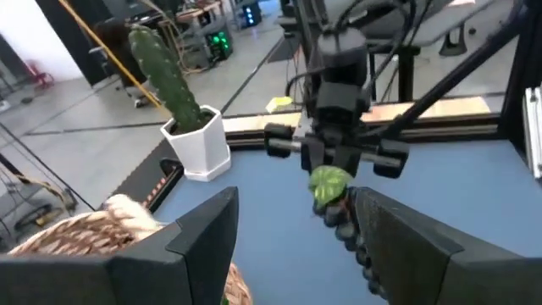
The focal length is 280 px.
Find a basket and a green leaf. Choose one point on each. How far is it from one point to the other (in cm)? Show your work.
Basket: at (98, 232), depth ~ 31.3 cm
Green leaf: at (330, 177), depth ~ 30.9 cm
Offset in the image plane ~ 27.4 cm
Depth offset = 31.3 - 30.9 = 0.4 cm
Distance = sqrt(offset in the image plane**2 + depth offset**2) = sqrt(27.4**2 + 0.4**2) = 27.4 cm
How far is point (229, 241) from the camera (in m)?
0.090
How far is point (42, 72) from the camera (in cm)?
525.1
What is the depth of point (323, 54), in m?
0.343
